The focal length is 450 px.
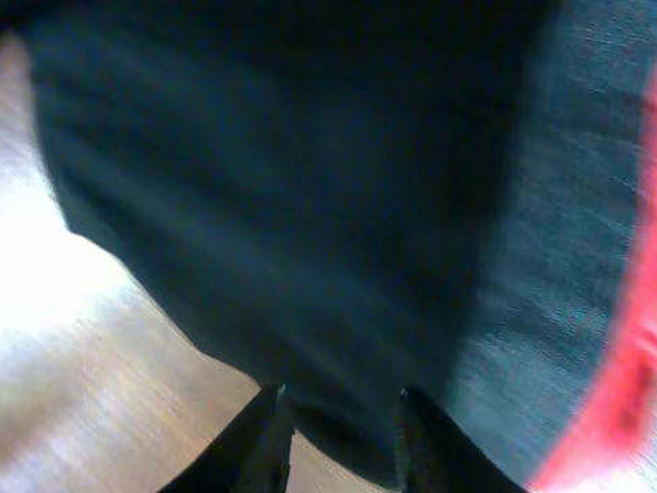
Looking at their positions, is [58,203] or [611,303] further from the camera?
[58,203]

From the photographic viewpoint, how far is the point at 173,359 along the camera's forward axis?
253 millimetres

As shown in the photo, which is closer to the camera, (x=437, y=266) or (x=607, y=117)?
(x=607, y=117)

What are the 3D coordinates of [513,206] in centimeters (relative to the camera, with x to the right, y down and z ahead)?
(7.3, -1.6, 17.2)

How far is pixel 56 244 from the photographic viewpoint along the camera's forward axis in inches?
10.68

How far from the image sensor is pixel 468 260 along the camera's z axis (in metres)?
0.184

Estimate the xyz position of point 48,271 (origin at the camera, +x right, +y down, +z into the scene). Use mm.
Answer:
(-173, 16, 279)

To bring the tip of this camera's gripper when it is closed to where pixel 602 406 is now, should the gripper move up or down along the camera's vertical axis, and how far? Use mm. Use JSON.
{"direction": "down", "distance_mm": 28}

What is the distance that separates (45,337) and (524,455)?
11.36 inches

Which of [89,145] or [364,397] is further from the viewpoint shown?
[89,145]

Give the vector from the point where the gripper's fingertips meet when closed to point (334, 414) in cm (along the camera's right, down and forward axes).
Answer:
(0.1, 4.8, 12.4)

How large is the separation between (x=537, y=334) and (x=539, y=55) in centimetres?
10.6

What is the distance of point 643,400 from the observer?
0.165m

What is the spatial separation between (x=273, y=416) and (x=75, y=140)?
23.1 cm

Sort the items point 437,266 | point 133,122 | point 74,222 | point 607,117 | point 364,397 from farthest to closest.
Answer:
point 74,222 > point 133,122 > point 364,397 > point 437,266 > point 607,117

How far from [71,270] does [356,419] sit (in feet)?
0.624

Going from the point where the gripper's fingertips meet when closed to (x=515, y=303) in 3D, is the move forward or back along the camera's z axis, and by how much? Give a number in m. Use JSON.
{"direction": "forward", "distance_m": 0.084}

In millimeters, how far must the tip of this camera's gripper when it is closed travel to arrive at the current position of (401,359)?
112

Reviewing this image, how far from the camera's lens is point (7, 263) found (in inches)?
11.48

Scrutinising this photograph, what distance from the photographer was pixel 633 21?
14.1 cm

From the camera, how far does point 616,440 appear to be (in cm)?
17.1

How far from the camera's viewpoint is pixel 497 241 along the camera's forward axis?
0.583 feet

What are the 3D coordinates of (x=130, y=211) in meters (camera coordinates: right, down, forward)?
(-0.107, -0.019, 0.244)

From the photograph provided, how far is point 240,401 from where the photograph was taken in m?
0.240

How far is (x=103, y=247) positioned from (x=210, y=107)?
0.353ft

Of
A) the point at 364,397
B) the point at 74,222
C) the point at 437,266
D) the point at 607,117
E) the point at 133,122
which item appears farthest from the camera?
the point at 74,222

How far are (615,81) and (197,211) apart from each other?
0.188 meters
